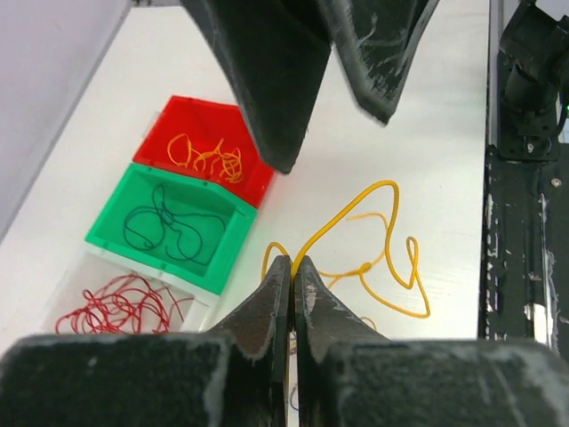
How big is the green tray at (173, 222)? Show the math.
Actual span ≈ 18.5 cm
Opposite edges: (111, 196), (240, 248)
Span in pixels = √((240 − 111)² + (248 − 196)²) = 139 px
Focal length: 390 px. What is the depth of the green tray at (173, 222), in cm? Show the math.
Distance from the camera = focal length × actual span ÷ span in pixels = 390 × 18.5 ÷ 139 = 51.9 cm
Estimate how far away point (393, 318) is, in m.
0.44
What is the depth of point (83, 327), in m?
0.47
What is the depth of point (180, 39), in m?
0.74
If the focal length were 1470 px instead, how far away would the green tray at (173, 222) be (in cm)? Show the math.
Distance from the camera = focal length × actual span ÷ span in pixels = 1470 × 18.5 ÷ 139 = 195.6 cm
